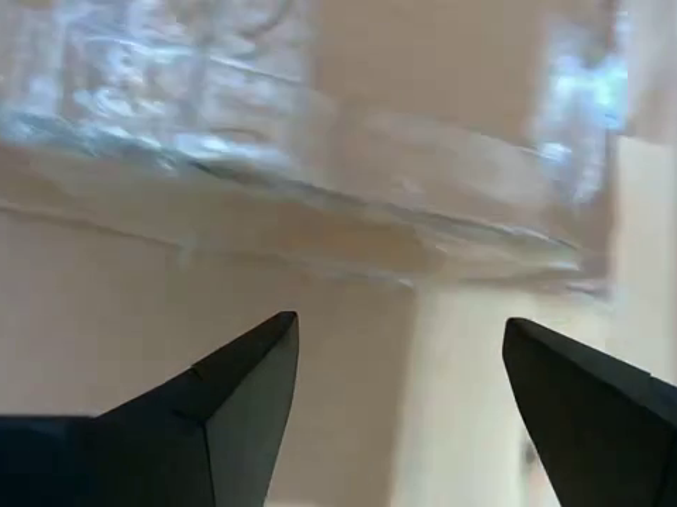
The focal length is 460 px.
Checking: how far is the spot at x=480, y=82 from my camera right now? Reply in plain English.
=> Around 23.8 cm.
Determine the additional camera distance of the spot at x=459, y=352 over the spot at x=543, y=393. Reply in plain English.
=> The spot at x=459, y=352 is farther by 13.5 cm.
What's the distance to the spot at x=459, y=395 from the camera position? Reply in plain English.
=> About 21.6 cm.
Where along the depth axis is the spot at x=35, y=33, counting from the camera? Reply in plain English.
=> That's 18.8 cm.
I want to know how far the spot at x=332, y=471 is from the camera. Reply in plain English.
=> About 19.9 cm from the camera.
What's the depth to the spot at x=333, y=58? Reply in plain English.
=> 22.1 cm, roughly.
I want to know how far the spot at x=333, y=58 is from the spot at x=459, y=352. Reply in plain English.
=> My estimate is 15.5 cm.
